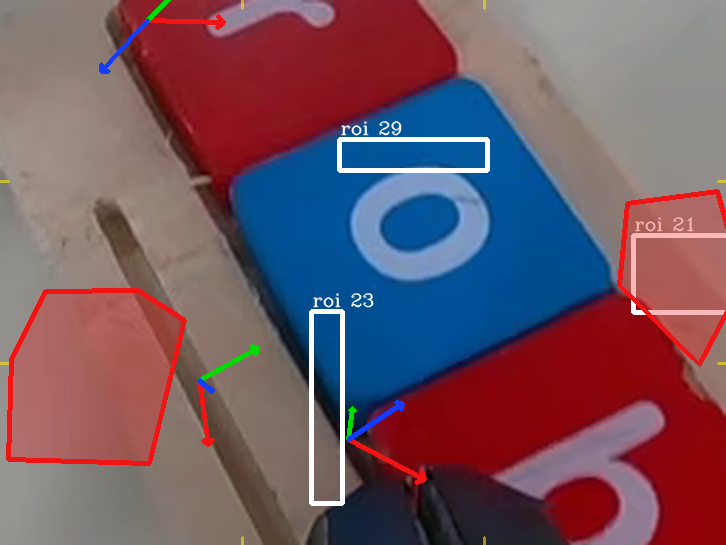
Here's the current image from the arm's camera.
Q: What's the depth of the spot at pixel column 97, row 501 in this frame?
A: Roughly 12.4 centimetres.
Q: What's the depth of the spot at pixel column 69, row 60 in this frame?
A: Roughly 14.8 centimetres.
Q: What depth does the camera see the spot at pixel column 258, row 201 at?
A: Roughly 12.3 centimetres.
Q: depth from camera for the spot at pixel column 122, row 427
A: Roughly 12.8 centimetres.
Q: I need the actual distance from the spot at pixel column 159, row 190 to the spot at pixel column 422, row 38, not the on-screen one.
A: Roughly 3.6 centimetres.
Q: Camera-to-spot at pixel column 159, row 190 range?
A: Roughly 13.4 centimetres.
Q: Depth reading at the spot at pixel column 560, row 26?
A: Roughly 15.1 centimetres.
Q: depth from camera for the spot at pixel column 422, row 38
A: Roughly 13.5 centimetres.
